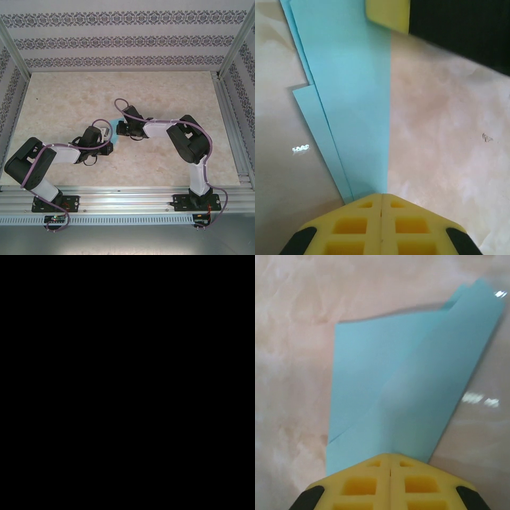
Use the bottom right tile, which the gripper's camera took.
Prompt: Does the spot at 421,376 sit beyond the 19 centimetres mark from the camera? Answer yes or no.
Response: no

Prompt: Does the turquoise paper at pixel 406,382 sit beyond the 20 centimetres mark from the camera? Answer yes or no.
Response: no

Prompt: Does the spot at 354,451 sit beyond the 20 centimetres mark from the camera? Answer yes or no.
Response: no

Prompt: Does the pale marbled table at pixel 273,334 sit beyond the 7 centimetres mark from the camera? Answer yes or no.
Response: yes

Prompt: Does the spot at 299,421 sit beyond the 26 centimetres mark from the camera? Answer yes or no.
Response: no

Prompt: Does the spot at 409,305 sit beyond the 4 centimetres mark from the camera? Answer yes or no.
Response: yes

